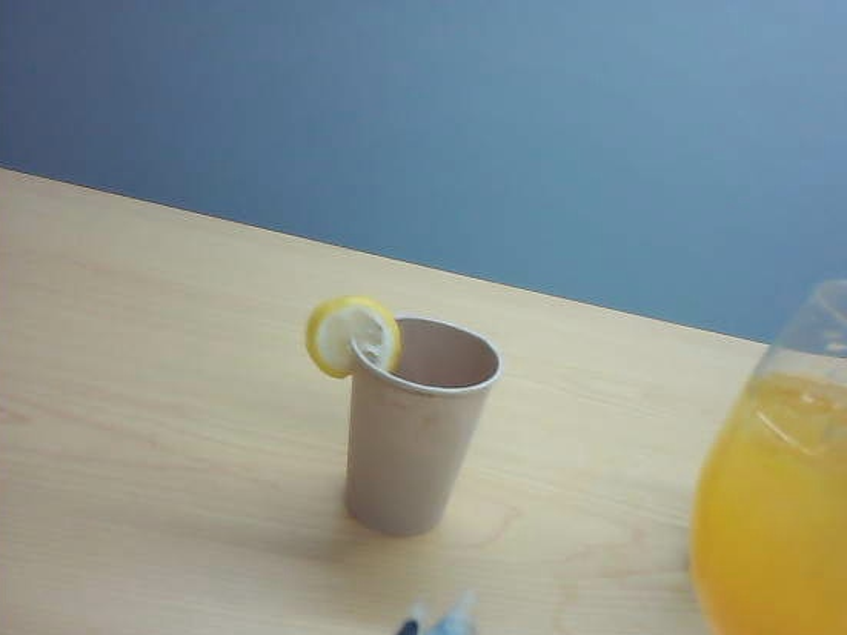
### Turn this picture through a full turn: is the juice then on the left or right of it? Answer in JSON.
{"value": "right"}

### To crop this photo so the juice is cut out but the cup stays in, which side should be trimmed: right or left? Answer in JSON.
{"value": "right"}

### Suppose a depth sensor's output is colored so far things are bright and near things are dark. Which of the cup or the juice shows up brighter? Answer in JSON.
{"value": "the cup"}

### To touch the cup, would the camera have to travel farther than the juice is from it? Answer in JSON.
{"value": "yes"}

